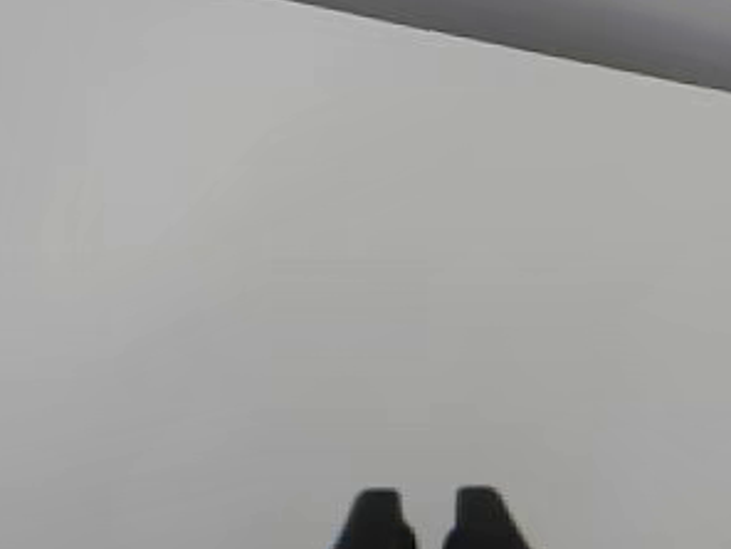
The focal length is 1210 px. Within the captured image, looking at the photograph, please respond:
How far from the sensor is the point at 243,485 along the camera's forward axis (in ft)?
0.950

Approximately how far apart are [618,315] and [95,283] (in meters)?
0.141

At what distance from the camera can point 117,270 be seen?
13.19 inches

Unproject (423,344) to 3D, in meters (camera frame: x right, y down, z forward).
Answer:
(0.015, 0.018, 0.302)

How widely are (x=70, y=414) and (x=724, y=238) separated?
0.171 m

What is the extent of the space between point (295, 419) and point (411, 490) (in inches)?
1.43

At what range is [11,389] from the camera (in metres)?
0.319

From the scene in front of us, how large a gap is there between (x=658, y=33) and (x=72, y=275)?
178 mm

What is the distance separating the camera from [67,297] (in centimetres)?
33.3

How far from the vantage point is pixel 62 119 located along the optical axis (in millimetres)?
372

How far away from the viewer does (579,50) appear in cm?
36.8

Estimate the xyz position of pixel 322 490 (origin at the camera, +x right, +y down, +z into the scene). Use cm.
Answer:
(-1.0, 5.1, 28.4)

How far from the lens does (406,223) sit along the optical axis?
0.324 meters

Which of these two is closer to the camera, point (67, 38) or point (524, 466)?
point (524, 466)

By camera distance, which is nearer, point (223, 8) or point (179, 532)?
point (179, 532)

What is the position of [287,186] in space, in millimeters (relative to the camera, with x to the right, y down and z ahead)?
(-22, -24, 340)

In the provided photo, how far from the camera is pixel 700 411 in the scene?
10.85 inches

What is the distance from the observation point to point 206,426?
0.988 feet

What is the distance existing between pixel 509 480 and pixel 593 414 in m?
0.026

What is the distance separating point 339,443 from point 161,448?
4.5cm
